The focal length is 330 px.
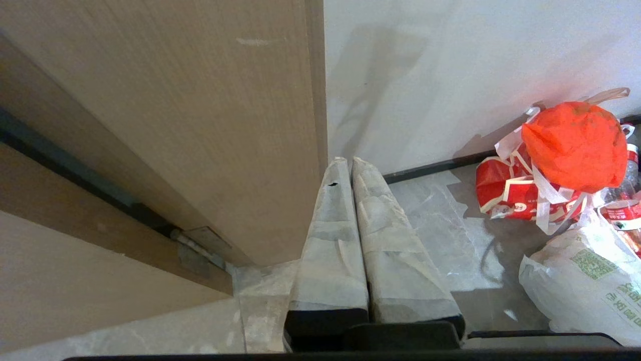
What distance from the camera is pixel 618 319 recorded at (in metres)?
0.64

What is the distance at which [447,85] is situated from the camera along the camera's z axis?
60.2 cm

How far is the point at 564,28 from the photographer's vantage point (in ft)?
1.75

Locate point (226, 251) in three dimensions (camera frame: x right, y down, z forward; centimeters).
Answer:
(-19.8, 13.9, 68.0)

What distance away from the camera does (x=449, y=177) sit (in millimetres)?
944

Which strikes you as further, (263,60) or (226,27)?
(263,60)

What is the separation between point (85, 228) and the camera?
332mm

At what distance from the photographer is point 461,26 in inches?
18.74

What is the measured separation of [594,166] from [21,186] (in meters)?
0.86

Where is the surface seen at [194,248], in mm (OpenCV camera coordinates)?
(-234, 117, 601)

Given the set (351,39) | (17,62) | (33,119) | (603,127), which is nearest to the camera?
(17,62)

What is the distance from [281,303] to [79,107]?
67.1 centimetres

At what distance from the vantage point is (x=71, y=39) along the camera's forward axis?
0.662 ft

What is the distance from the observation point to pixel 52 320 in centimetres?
58.7

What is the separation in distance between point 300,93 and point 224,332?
69.4 centimetres

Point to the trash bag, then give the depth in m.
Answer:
(586, 281), 0.678 m

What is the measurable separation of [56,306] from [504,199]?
88.6cm

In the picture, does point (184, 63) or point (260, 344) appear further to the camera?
point (260, 344)
